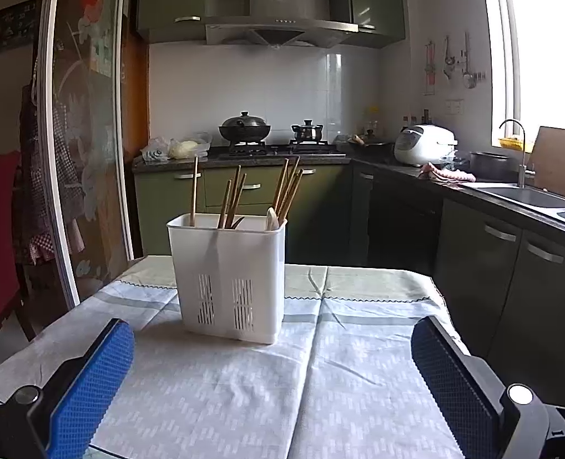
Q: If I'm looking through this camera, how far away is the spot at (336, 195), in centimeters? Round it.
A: The depth is 203 cm.
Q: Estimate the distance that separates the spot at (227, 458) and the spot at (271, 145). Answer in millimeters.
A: Best guess: 2200 mm.
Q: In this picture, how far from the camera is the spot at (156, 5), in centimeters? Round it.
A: Maybe 164 cm.
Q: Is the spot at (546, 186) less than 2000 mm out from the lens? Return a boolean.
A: True
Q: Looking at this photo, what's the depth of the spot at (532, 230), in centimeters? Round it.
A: The spot at (532, 230) sits about 74 cm away.
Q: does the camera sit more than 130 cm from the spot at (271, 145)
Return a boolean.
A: True
